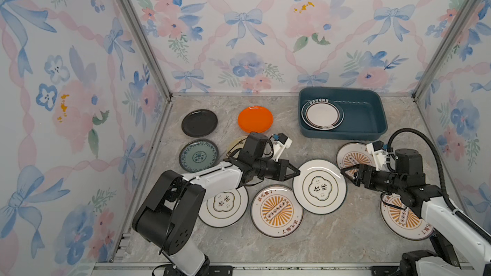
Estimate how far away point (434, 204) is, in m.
0.574
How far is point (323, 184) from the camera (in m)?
0.859
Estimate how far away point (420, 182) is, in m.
0.668
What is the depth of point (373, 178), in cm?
75.1
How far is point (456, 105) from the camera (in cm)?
101.0
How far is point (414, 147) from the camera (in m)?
1.053
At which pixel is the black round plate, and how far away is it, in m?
(198, 122), 1.122 m
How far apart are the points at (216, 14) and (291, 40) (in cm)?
30.3
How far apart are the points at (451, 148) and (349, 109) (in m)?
0.427
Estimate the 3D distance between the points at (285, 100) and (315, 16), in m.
0.393
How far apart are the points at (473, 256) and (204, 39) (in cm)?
103.9
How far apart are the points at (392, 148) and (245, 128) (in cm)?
58.1
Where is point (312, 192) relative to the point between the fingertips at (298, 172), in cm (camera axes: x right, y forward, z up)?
4.3, -1.6, -6.2
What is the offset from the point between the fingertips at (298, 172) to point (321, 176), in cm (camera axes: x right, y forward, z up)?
7.7, 0.9, -1.3
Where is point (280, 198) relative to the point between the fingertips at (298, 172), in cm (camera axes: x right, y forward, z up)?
-6.1, 4.8, -9.8
